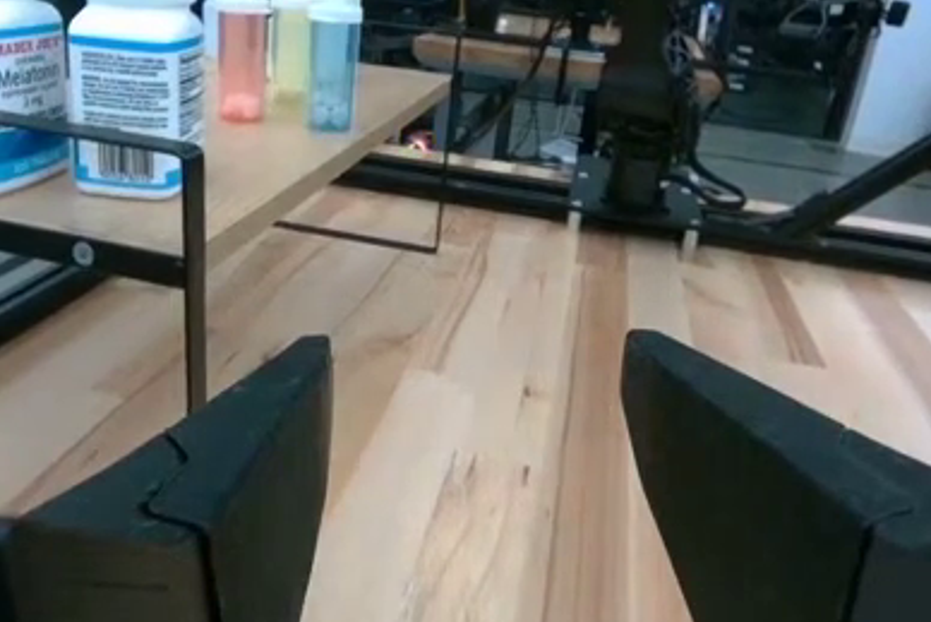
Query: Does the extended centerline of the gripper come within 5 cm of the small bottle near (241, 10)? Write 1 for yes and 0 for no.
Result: 0
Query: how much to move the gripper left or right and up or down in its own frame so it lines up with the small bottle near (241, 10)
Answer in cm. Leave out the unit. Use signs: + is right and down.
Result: (-9.2, -2.8)
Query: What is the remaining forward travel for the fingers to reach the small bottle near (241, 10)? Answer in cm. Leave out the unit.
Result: 30.0
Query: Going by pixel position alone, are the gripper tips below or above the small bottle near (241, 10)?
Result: below
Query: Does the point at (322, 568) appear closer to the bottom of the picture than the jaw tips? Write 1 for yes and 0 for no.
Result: 1
